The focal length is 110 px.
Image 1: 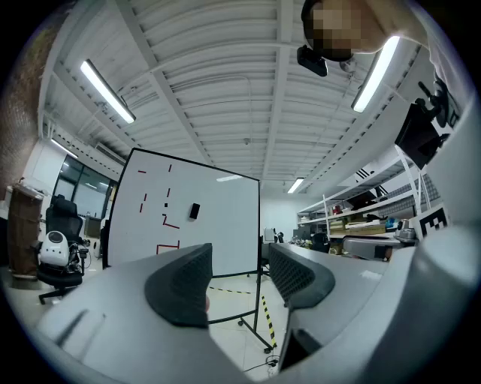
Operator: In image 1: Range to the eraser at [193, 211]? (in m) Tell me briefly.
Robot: Depth: 0.79 metres.
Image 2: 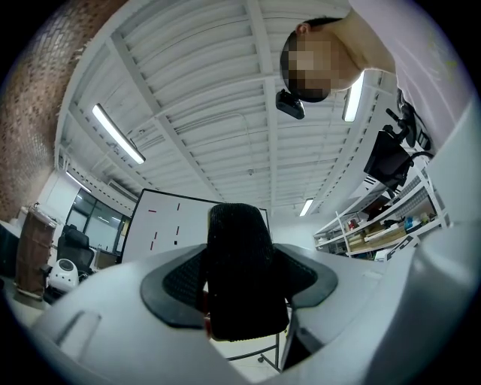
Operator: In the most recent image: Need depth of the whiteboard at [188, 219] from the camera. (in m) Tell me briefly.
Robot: I'd estimate 0.85 metres.
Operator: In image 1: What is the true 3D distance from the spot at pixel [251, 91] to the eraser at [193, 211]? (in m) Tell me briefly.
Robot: I get 1.70 metres.
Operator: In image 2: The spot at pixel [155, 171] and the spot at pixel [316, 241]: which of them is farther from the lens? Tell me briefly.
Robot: The spot at pixel [316, 241].
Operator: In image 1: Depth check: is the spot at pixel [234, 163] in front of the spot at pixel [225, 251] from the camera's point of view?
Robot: Nope
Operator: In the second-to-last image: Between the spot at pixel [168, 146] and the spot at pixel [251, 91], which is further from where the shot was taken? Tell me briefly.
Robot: It would be the spot at pixel [168, 146].
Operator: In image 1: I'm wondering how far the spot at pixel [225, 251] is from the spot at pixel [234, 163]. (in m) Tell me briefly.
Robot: About 2.68 metres, straight-line.
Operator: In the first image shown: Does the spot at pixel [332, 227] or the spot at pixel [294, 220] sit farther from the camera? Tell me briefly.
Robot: I'd go with the spot at pixel [294, 220].
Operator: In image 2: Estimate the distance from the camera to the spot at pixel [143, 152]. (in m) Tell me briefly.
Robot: Maybe 1.86 metres.
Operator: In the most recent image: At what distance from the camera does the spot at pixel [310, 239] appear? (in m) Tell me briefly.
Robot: It's 3.78 metres away.
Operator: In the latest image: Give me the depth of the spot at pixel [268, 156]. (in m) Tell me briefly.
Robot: I'd estimate 2.12 metres.
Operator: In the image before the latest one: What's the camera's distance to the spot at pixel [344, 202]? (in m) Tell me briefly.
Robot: The depth is 2.44 metres.
